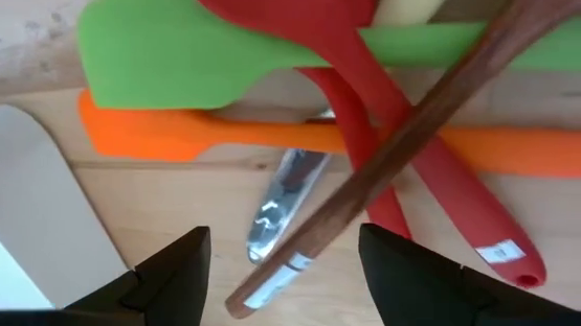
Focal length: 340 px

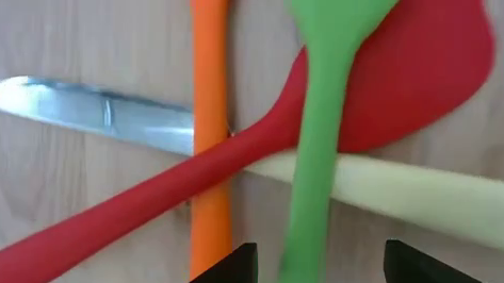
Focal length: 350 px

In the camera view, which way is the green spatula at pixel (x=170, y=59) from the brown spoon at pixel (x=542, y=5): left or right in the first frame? left
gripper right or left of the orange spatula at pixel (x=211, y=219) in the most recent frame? right
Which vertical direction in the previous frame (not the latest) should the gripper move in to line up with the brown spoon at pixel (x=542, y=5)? up
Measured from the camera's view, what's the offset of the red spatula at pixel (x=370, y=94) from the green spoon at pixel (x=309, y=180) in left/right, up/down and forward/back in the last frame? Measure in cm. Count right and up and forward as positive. +1.9, +2.6, +0.3
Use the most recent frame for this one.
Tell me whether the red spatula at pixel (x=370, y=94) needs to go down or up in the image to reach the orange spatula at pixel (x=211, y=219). down
